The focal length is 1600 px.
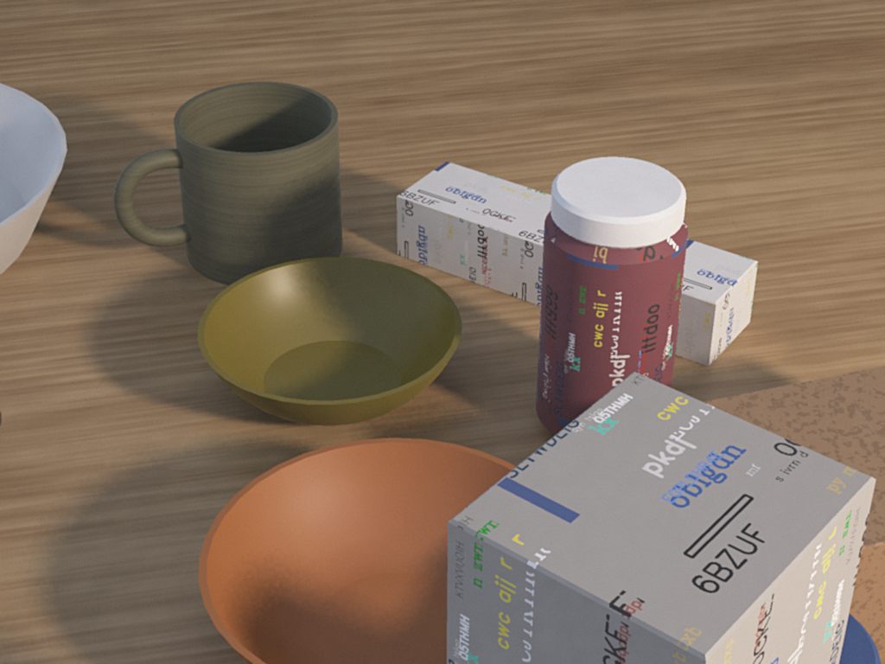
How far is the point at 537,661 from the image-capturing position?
0.359 m

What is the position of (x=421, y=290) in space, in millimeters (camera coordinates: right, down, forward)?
(-10, -20, 783)

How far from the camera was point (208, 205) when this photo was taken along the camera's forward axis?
820mm

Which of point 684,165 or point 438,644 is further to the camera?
point 684,165

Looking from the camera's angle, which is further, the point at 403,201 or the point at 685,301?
the point at 403,201

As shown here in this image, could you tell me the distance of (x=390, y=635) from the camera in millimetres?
626

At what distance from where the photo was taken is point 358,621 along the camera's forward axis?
632 mm

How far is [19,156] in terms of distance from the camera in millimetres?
924

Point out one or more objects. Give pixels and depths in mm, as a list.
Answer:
- mug [247, 189]: 807 mm

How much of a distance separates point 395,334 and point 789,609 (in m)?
0.449

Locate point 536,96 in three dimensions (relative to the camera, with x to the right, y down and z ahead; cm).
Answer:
(6.0, -15.2, 103.2)

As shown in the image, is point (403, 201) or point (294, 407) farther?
point (403, 201)

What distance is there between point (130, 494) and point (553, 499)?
1.239ft

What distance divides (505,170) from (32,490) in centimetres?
36.7

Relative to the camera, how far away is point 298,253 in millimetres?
836

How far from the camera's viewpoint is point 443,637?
625 millimetres

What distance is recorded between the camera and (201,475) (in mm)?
713

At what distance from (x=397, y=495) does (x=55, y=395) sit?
19.3 cm
